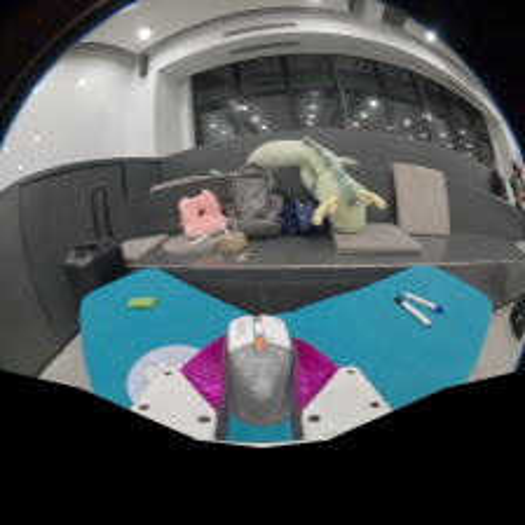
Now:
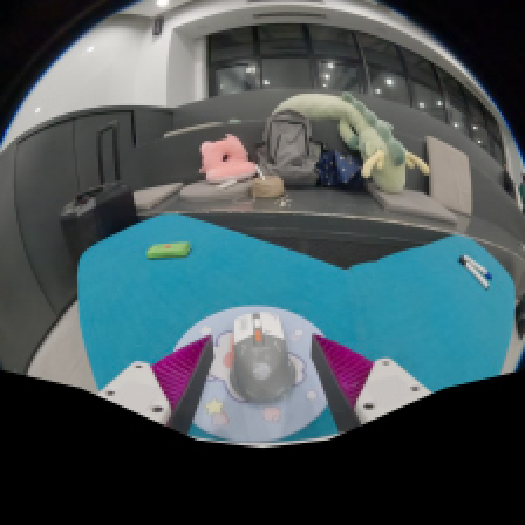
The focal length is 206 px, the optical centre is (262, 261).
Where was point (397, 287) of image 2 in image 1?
[299, 334]
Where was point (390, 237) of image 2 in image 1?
[336, 281]
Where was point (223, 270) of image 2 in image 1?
[173, 320]
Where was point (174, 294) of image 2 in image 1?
[140, 335]
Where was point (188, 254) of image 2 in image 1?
[155, 306]
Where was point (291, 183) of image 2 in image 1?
[256, 235]
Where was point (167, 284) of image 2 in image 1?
[137, 328]
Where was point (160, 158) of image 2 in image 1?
[148, 210]
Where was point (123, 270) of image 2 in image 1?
[111, 315]
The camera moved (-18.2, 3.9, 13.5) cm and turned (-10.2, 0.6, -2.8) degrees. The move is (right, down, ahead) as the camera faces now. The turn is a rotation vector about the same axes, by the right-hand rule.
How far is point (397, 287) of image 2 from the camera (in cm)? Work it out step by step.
Match in image 1: (299, 334)
Lens distortion: too large to triangulate
Depth ≈ 32.4 cm
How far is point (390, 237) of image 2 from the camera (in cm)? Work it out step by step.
Match in image 1: (336, 281)
Lens distortion: too large to triangulate
Depth ≈ 64.2 cm
